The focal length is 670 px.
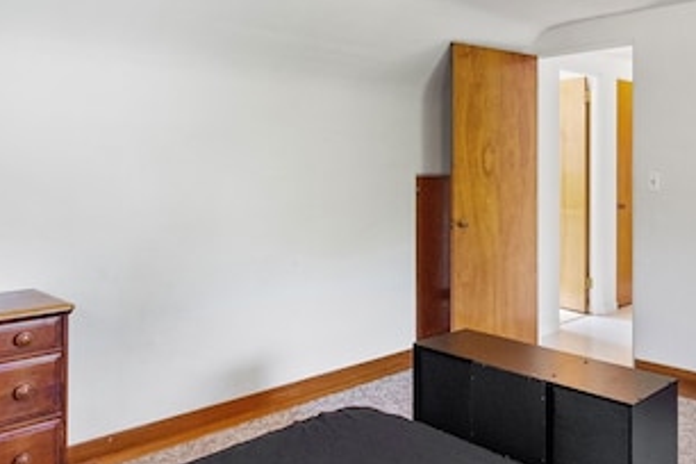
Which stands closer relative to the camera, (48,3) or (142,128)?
(48,3)

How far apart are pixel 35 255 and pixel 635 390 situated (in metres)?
2.45

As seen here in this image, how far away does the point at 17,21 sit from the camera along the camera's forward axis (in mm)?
2855

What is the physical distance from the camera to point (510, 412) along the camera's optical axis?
2.13 m

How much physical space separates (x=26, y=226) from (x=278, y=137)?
4.10ft

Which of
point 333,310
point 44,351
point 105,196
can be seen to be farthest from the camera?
point 333,310

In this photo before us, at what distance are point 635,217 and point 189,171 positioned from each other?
2.59 metres

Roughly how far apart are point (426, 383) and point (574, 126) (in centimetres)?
381

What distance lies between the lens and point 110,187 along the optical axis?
3.26 m

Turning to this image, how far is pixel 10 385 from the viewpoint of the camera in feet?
8.75

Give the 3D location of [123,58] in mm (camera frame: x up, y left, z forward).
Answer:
(801, 987, 3184)

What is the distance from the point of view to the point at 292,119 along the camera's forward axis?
380cm

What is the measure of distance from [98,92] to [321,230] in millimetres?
1406

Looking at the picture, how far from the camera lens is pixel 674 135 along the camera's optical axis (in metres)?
3.71

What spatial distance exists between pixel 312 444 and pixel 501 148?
2.77 meters

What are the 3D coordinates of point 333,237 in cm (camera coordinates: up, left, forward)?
(-2, 6, 405)

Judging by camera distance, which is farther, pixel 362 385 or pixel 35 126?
pixel 362 385

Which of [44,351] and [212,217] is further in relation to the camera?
[212,217]

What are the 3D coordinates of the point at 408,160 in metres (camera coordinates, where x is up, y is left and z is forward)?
(0.47, -0.40, 4.33)

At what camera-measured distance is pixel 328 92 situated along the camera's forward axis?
391cm

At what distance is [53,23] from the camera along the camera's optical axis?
2.92m

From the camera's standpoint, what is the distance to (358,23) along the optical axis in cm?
352

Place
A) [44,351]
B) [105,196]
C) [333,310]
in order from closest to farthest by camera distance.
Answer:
[44,351]
[105,196]
[333,310]
